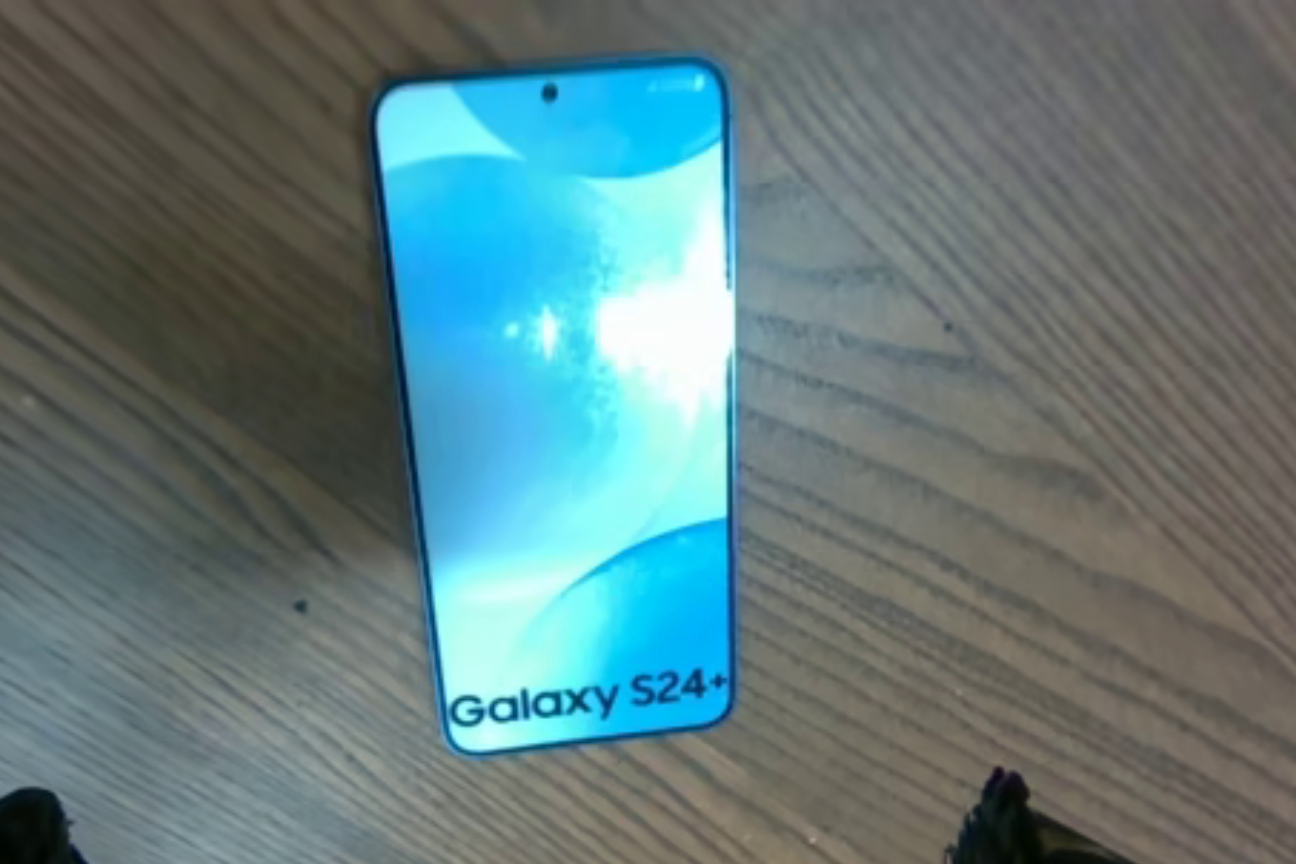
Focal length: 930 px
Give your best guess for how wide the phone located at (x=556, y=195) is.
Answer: 7.5 centimeters
